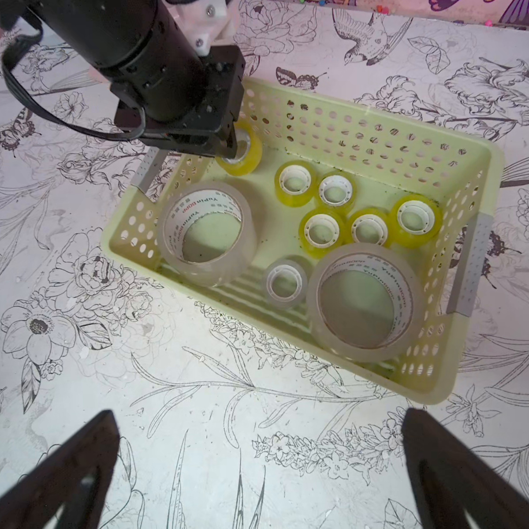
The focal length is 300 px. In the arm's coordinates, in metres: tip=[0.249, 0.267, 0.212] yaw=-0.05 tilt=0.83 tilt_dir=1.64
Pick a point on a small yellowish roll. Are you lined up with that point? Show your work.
Small yellowish roll: at (414, 215)
Going straight down, the gripper lands at: (288, 397)
Gap right in the picture ≈ 0.138 m
Gap up in the picture ≈ 0.169 m
Picture right, in the arm's axes = (cos(yaw), sin(yaw)) = (cos(-0.05), sin(-0.05)) = (0.999, -0.050)
Picture up, in the arm's axes = (-sin(yaw), cos(yaw)) = (0.050, 0.999)
Move = gap right × picture right + gap up × picture up = 0.138 × (0.999, -0.050) + 0.169 × (0.050, 0.999) = (0.146, 0.162) m
Target = tip + move = (0.249, 0.267) + (0.146, 0.162) = (0.395, 0.429) m
Distance to move = √(0.146² + 0.162²) = 0.218 m
Lined up (within 0.02 m)? 0.218 ≥ 0.02, so no
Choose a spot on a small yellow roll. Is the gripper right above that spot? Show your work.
Small yellow roll: at (249, 158)
Going straight down, the gripper lands at: (288, 397)
Gap right in the picture ≈ -0.035 m
Gap up in the picture ≈ 0.218 m
Picture right, in the arm's axes = (cos(yaw), sin(yaw)) = (cos(-0.05), sin(-0.05)) = (0.999, -0.050)
Picture up, in the arm's axes = (-sin(yaw), cos(yaw)) = (0.050, 0.999)
Move = gap right × picture right + gap up × picture up = -0.035 × (0.999, -0.050) + 0.218 × (0.050, 0.999) = (-0.024, 0.220) m
Target = tip + move = (0.249, 0.267) + (-0.024, 0.220) = (0.225, 0.487) m
Distance to move = √((-0.024)² + 0.220²) = 0.221 m
Lined up (within 0.02 m)? 0.221 ≥ 0.02, so no
